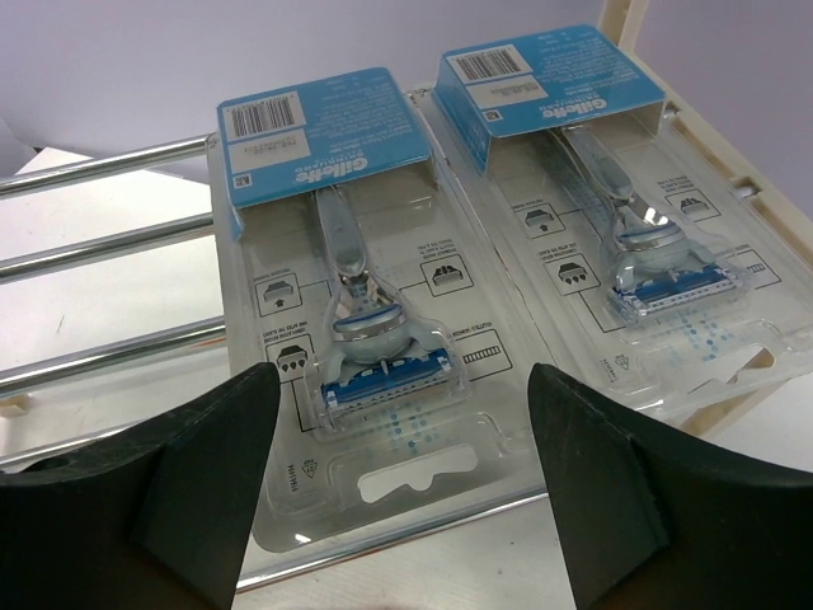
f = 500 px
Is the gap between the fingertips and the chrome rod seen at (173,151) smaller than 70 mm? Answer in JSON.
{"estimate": false}
